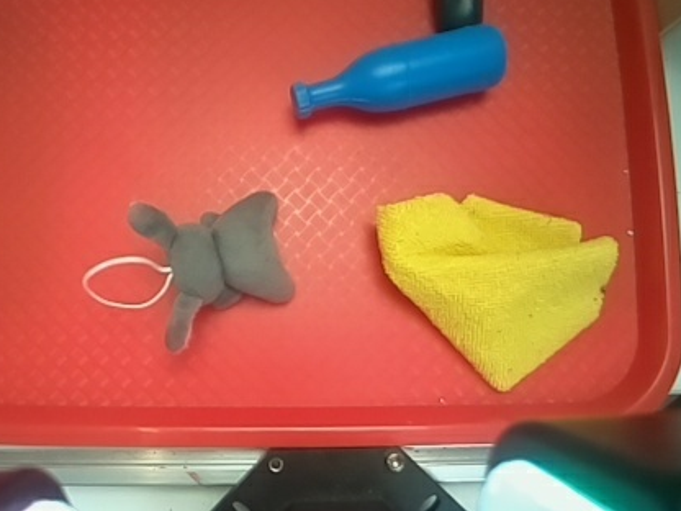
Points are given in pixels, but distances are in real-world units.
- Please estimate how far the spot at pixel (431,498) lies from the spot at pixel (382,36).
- ~250 mm
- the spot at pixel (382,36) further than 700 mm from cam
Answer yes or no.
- no
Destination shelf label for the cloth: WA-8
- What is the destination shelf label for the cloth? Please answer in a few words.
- Shelf label WA-8
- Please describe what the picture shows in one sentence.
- The picture shows a red tray holding a blue bottle-shaped object, a gray plush toy with a white loop, a folded yellow cloth and part of a dark object, with parts of a gripper visible at the bottom edge.
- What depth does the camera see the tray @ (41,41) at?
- ~295 mm
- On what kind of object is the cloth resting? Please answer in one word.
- Tray
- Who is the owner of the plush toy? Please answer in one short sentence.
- The photo does not show who owns the plush toy.
